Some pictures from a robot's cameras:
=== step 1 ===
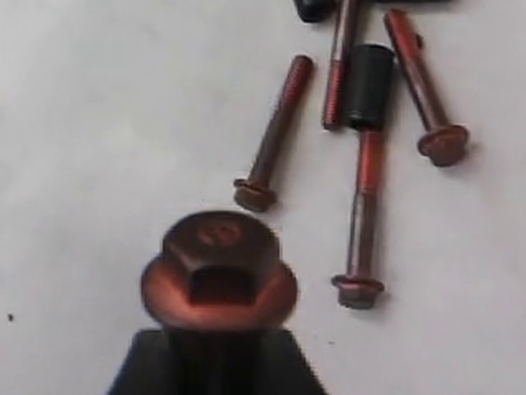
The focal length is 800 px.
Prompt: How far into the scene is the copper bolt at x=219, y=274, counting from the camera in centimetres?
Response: 9.7 centimetres

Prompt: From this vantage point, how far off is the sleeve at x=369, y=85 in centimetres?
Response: 33.0 centimetres

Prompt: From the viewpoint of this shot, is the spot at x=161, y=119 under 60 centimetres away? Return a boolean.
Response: true

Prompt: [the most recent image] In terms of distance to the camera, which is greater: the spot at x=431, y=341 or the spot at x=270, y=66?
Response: the spot at x=270, y=66

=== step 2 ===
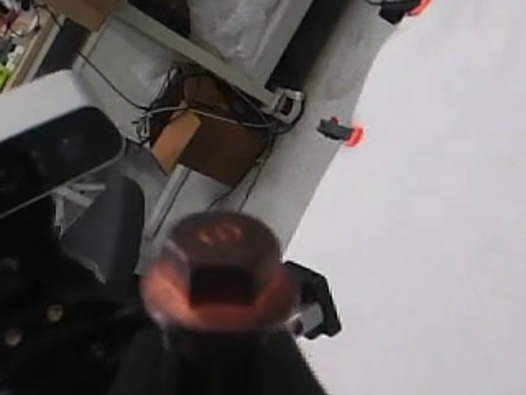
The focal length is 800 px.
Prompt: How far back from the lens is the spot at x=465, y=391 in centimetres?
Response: 46.6 centimetres

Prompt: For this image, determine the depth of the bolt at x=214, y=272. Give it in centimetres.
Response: 9.5 centimetres

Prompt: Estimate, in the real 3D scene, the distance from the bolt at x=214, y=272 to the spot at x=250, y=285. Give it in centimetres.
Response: 0.5 centimetres

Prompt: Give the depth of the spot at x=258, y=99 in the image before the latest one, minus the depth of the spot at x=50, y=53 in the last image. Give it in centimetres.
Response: -202.6 centimetres

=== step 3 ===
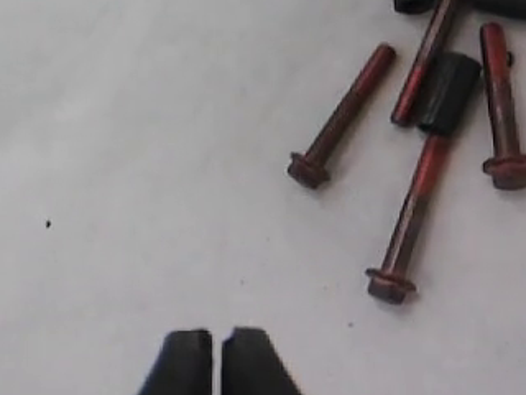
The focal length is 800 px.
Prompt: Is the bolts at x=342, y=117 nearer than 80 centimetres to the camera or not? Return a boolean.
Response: true

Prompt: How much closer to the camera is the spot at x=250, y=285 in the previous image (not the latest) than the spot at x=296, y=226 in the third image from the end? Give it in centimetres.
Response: 24.7 centimetres

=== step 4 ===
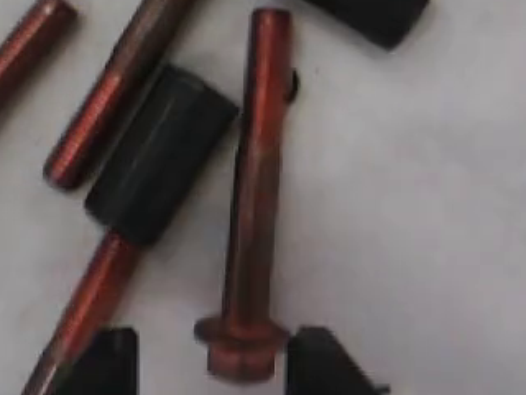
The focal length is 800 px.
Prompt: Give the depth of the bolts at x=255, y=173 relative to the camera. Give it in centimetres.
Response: 16.5 centimetres

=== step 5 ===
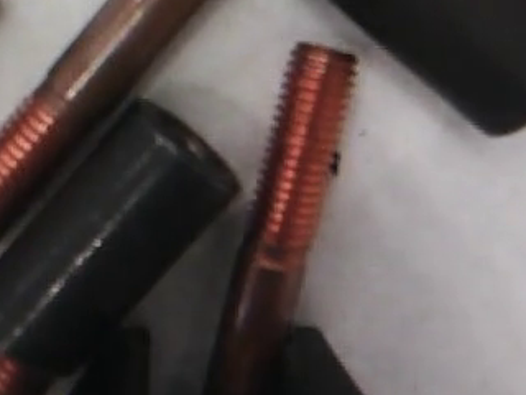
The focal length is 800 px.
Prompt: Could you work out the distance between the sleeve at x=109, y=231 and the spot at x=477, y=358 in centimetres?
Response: 6.1 centimetres

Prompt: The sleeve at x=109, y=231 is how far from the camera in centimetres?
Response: 9.7 centimetres

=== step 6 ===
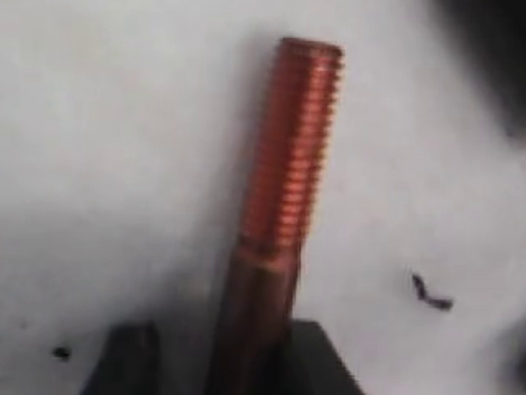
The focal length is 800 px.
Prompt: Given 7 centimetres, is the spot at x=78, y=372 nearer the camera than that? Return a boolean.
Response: false

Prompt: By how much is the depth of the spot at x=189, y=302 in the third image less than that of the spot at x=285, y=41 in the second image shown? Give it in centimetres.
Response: 188.8 centimetres

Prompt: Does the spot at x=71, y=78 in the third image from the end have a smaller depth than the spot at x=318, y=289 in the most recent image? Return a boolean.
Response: false

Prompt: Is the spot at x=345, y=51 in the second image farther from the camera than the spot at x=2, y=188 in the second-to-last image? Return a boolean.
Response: true

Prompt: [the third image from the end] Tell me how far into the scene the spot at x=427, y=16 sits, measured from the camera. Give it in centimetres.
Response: 17.0 centimetres

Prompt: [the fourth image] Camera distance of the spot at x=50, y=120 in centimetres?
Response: 17.0 centimetres

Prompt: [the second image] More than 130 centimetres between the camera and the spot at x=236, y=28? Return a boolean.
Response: true

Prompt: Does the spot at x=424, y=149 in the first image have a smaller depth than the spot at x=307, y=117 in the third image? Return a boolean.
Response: true

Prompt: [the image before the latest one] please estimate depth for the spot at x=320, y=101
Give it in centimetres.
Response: 10.0 centimetres

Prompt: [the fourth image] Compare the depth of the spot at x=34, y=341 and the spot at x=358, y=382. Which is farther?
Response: the spot at x=34, y=341

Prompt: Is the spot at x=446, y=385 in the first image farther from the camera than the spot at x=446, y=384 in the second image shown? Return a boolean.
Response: false

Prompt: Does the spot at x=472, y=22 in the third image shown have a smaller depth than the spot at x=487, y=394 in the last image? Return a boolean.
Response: false

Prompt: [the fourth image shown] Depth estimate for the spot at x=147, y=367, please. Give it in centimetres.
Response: 18.1 centimetres

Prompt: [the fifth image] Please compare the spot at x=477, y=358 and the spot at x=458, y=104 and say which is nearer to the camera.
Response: the spot at x=458, y=104

